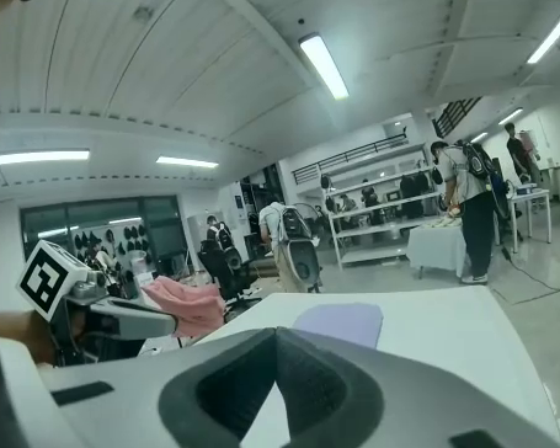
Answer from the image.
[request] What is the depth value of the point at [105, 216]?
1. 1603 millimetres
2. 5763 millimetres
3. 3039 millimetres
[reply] 3
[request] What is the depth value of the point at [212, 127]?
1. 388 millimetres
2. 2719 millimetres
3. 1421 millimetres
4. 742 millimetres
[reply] 2
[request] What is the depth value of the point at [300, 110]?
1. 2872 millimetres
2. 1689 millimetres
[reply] 1
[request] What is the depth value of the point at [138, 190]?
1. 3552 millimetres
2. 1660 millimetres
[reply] 1
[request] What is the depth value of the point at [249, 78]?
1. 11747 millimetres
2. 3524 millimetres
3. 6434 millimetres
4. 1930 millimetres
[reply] 4
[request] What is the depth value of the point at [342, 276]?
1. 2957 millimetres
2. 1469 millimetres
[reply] 1
